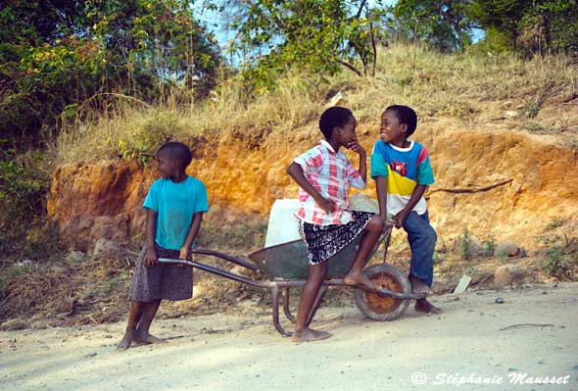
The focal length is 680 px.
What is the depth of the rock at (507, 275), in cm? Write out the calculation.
Edges: (493, 275), (524, 275)
Real size ≈ 29.3 cm
Size in the image = 524 − 493 = 31 px
Distance from the camera = focal length × real size ÷ size in the image = 680 × 29.3 ÷ 31 = 642.7 cm
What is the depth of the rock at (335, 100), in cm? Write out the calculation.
Edges: (343, 92), (327, 107)
Real size ≈ 29.1 cm
Size in the image = √((343 − 327)² + (107 − 92)²) = 22 px
Distance from the camera = focal length × real size ÷ size in the image = 680 × 29.1 ÷ 22 = 899.5 cm
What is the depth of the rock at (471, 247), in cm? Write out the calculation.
Edges: (452, 247), (484, 247)
Real size ≈ 35.7 cm
Size in the image = 484 − 452 = 32 px
Distance from the camera = focal length × real size ÷ size in the image = 680 × 35.7 ÷ 32 = 758.6 cm
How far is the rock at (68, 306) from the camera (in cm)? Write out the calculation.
Edges: (74, 297), (68, 315)
Real size ≈ 18.8 cm
Size in the image = √((74 − 68)² + (315 − 297)²) = 19 px
Distance from the camera = focal length × real size ÷ size in the image = 680 × 18.8 ÷ 19 = 672.8 cm
